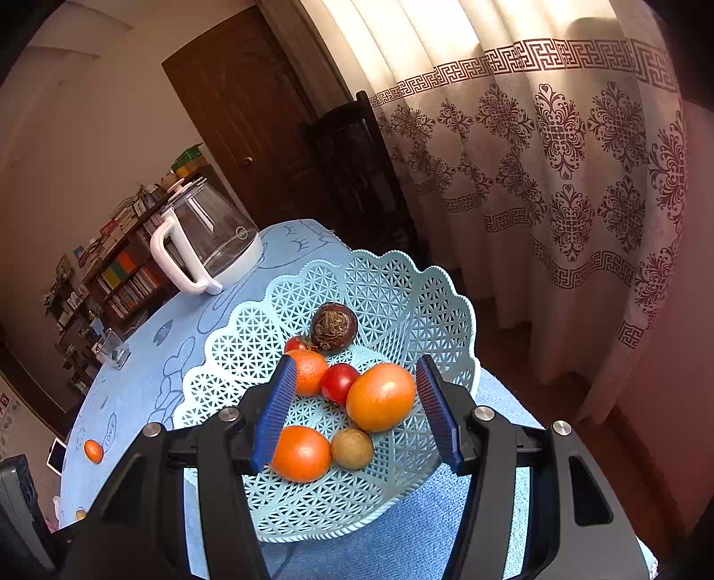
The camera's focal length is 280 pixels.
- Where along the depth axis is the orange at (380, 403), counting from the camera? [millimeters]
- 139 mm
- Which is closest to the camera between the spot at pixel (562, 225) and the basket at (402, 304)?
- the basket at (402, 304)
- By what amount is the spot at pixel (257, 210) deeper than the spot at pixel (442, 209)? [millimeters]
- 904 mm
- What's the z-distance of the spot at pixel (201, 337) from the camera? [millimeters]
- 345 mm
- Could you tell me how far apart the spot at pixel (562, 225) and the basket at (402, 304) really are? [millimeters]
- 368 mm
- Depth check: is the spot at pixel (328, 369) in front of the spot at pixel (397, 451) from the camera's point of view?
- nope
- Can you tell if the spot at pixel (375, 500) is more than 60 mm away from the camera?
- yep
